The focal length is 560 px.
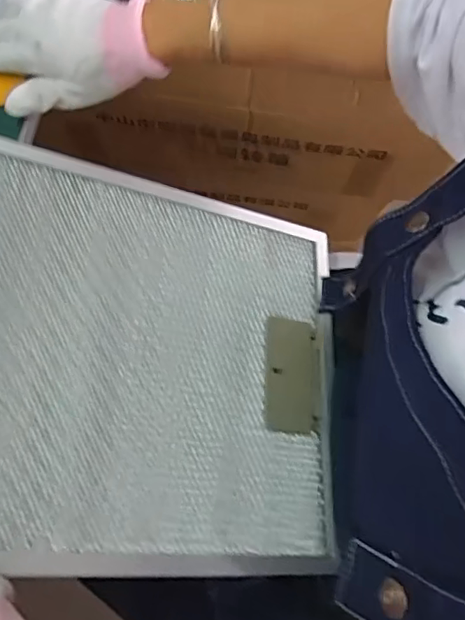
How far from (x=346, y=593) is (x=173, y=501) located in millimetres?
145

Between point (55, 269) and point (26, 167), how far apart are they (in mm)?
77

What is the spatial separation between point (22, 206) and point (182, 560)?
9.91 inches

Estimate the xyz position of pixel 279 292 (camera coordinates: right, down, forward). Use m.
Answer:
(0.038, -0.018, 0.469)

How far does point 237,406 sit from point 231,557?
93 millimetres

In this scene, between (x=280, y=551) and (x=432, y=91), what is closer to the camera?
(x=432, y=91)

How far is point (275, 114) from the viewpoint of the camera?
61.2 cm

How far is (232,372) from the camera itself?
435 millimetres

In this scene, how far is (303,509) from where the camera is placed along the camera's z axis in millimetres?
433

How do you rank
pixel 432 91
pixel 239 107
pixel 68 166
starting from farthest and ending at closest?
pixel 239 107
pixel 68 166
pixel 432 91

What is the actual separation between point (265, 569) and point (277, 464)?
0.065m

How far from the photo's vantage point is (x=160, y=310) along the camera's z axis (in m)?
0.417

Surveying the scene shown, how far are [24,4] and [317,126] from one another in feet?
1.203

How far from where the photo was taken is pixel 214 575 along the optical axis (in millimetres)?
387

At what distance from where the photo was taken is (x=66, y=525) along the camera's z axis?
35.4 cm

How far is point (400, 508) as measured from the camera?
0.885 feet

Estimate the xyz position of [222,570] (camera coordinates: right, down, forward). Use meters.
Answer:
(-0.009, 0.159, 0.390)

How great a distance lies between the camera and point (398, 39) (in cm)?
35.1

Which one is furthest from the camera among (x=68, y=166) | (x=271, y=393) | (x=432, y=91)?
(x=271, y=393)

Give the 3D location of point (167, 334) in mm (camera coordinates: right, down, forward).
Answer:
(-49, 15, 416)

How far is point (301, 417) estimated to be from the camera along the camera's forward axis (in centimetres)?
45.3

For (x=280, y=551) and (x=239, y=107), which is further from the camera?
(x=239, y=107)
